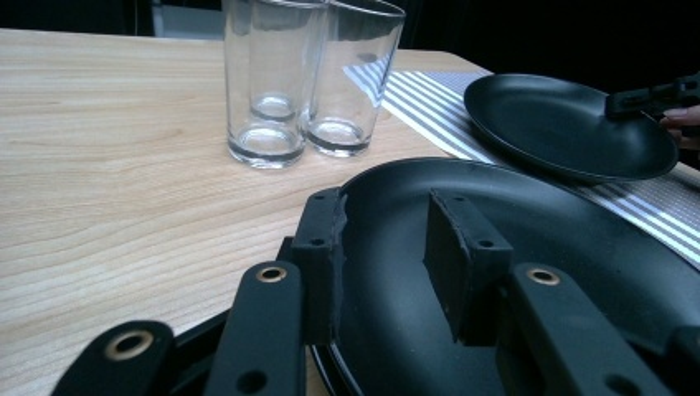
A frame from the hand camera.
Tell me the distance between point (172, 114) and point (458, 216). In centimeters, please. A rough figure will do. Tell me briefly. A straight line from point (172, 114) to point (458, 216) would be 28 centimeters long.
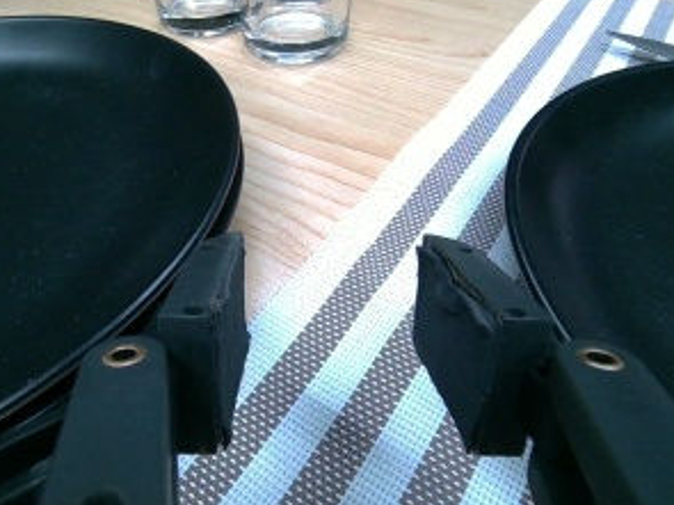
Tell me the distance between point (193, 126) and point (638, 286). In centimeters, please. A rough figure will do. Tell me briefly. A straight line from point (193, 126) to point (638, 286) would be 15 centimeters long.
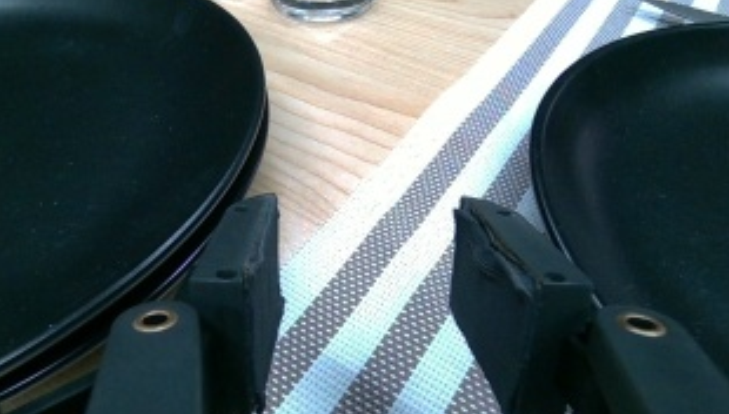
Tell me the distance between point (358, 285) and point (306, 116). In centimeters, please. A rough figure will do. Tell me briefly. A straight line from point (358, 285) to point (306, 116) would be 9 centimeters long.
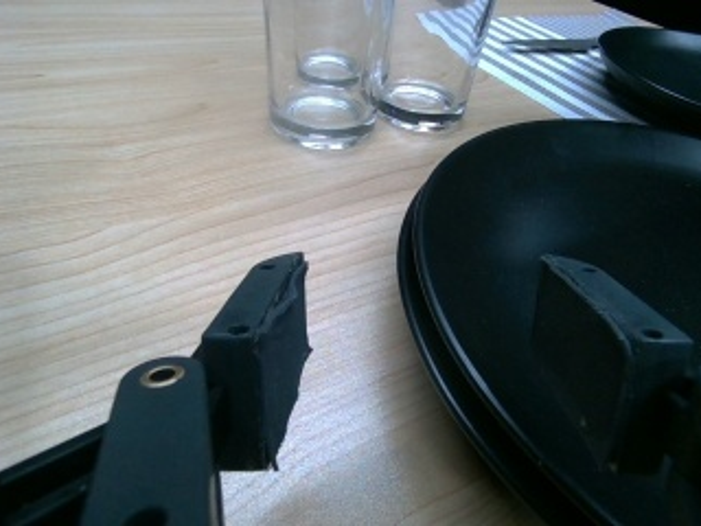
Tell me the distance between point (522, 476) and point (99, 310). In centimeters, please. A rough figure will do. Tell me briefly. A straight line from point (522, 476) to point (99, 310) would be 13 centimeters long.
